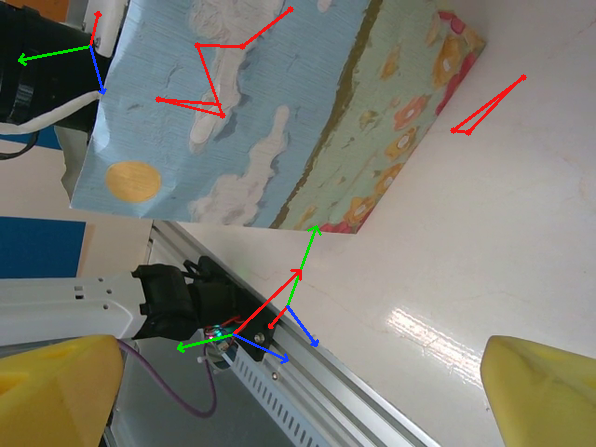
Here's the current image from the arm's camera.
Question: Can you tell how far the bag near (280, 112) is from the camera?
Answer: About 22.3 centimeters.

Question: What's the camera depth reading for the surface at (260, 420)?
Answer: About 48.1 centimeters.

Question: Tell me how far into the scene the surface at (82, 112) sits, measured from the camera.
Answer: About 20.8 centimeters.

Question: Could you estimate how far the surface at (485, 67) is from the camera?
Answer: About 30.6 centimeters.

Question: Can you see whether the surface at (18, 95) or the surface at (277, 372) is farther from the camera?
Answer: The surface at (277, 372).

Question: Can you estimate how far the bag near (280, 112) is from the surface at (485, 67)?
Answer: About 19.9 centimeters.

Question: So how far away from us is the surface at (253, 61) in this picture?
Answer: About 19.5 centimeters.

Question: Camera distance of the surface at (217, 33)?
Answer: About 17.6 centimeters.

